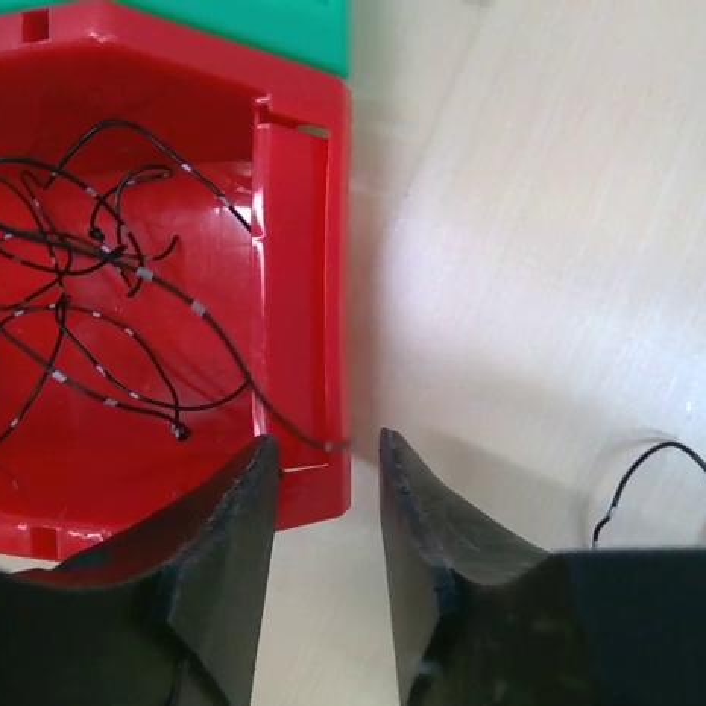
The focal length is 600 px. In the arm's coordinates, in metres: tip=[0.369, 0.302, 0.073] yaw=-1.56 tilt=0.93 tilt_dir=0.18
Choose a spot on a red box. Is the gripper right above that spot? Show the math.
Red box: pixel (20, 82)
Going straight down, the gripper lands at: (334, 444)
Gap right in the picture ≈ -0.067 m
Gap up in the picture ≈ 0.087 m
Picture right, in the arm's axes = (cos(yaw), sin(yaw)) = (cos(-1.56), sin(-1.56)) = (0.011, -1.000)
Picture up, in the arm's axes = (-sin(yaw), cos(yaw)) = (1.000, 0.011)
Move = gap right × picture right + gap up × picture up = -0.067 × (0.011, -1.000) + 0.087 × (1.000, 0.011) = (0.086, 0.068) m
Target = tip + move = (0.369, 0.302) + (0.086, 0.068) = (0.455, 0.370) m
Distance to move = √(0.086² + 0.068²) = 0.110 m
Lined up (within 0.02 m)? 0.110 ≥ 0.02, so no
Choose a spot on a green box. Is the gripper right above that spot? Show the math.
Green box: pixel (307, 31)
Going straight down, the gripper lands at: (334, 444)
Gap right in the picture ≈ -0.002 m
Gap up in the picture ≈ 0.102 m
Picture right, in the arm's axes = (cos(yaw), sin(yaw)) = (cos(-1.56), sin(-1.56)) = (0.011, -1.000)
Picture up, in the arm's axes = (-sin(yaw), cos(yaw)) = (1.000, 0.011)
Move = gap right × picture right + gap up × picture up = -0.002 × (0.011, -1.000) + 0.102 × (1.000, 0.011) = (0.102, 0.003) m
Target = tip + move = (0.369, 0.302) + (0.102, 0.003) = (0.471, 0.305) m
Distance to move = √(0.102² + 0.003²) = 0.102 m
Lined up (within 0.02 m)? 0.102 ≥ 0.02, so no
